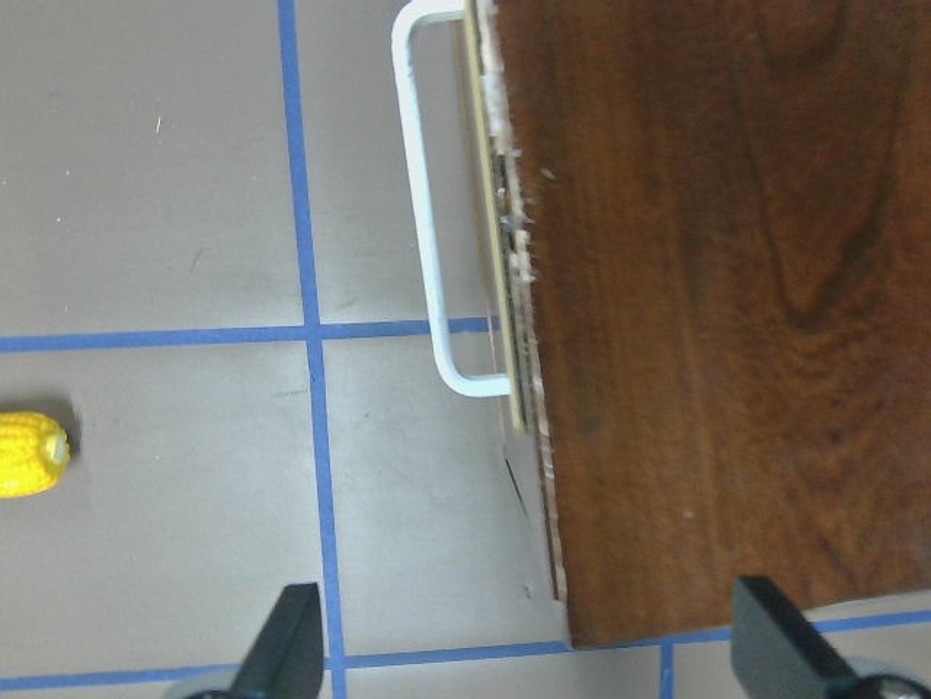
Should the jaws be shifted right to match up with the corn?
no
how much distance between gripper fingers and the white bent handle
about 14.0 cm
Estimate how much forward motion is left before the fingertips draw level with the corn.
about 24.6 cm
